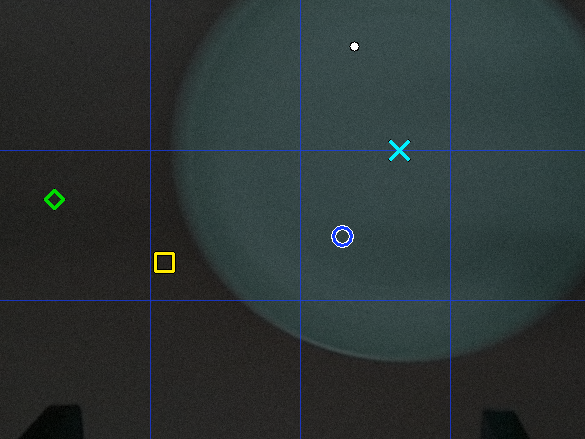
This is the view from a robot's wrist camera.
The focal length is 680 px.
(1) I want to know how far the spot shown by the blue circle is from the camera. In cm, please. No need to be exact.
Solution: 38
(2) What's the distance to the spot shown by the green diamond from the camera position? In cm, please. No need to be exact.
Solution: 42
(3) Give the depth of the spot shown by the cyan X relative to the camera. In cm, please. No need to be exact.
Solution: 36
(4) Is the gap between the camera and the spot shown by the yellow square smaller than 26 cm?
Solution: no
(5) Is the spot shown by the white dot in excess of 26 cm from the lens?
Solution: yes
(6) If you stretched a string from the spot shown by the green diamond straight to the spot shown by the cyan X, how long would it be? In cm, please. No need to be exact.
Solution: 21
